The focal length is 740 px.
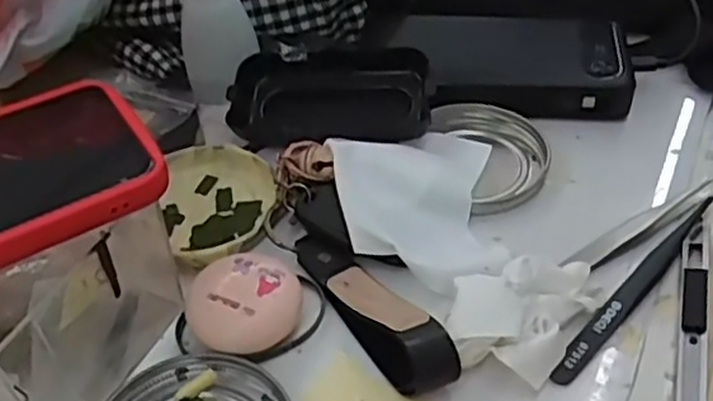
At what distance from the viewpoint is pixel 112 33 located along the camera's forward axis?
47.1 centimetres

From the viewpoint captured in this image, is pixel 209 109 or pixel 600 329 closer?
pixel 600 329

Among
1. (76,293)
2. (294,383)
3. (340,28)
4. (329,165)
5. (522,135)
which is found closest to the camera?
(76,293)

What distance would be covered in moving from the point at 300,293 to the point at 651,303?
15.4 centimetres

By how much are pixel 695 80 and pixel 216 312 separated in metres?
0.312

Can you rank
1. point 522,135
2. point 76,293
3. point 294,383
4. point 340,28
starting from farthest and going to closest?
point 340,28 → point 522,135 → point 294,383 → point 76,293

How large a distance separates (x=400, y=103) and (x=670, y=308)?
0.572 ft

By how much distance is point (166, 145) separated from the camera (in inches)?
16.12

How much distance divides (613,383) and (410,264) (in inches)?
3.79

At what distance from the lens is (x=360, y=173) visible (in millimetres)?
364

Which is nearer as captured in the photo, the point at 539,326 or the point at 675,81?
the point at 539,326

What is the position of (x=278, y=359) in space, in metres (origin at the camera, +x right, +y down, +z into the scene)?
(-0.033, 0.068, 0.316)

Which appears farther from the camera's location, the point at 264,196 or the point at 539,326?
the point at 264,196

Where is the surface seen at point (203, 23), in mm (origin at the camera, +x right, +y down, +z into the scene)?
(-87, -101, 425)

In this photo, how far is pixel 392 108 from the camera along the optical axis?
1.349 feet

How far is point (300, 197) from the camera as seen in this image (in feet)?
1.166

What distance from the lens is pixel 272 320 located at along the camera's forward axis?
306mm

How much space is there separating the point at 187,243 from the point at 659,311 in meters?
0.220

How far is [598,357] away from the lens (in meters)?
0.305

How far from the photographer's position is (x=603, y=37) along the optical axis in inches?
16.84

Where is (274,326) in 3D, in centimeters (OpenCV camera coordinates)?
(-3.4, 5.2, 30.6)

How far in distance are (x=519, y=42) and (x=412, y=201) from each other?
0.428 ft

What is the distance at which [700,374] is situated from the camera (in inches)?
11.56
